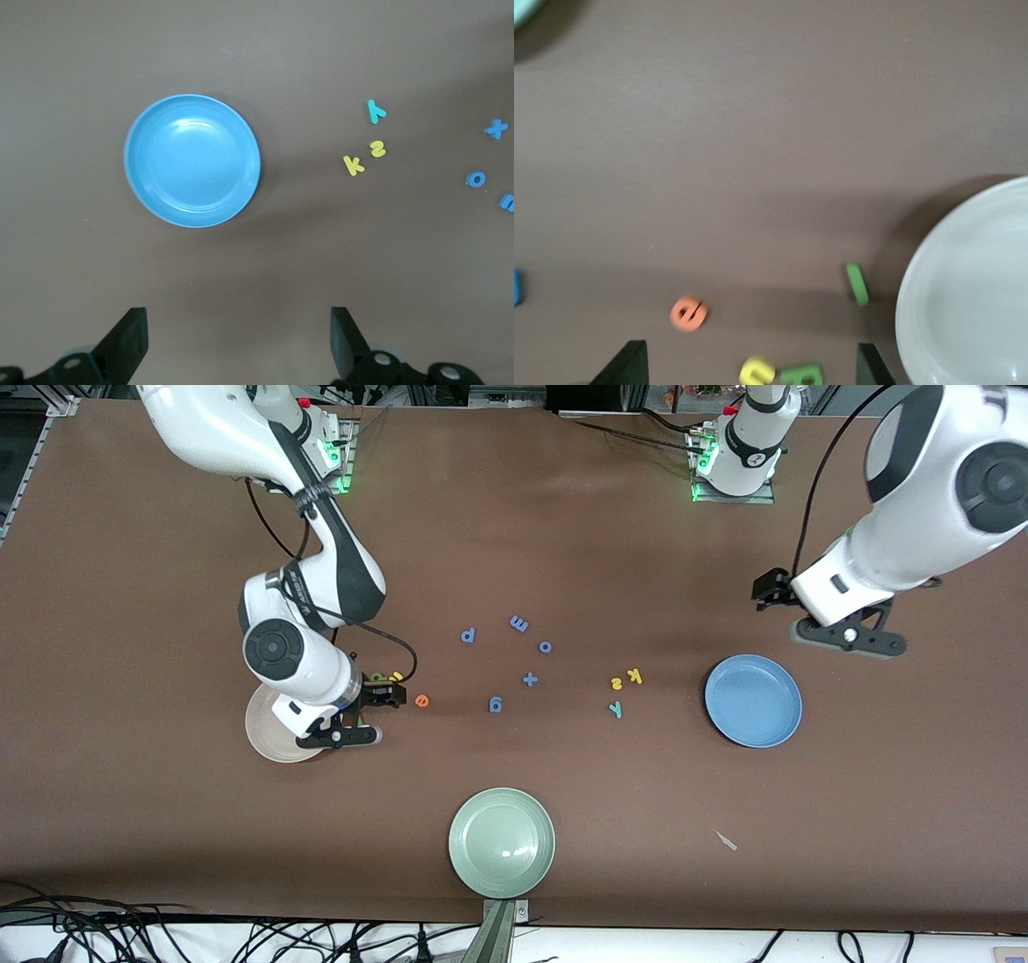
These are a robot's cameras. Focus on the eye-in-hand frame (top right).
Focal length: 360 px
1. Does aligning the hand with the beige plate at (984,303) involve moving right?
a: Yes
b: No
a
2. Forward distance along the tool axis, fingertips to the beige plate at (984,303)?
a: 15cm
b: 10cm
b
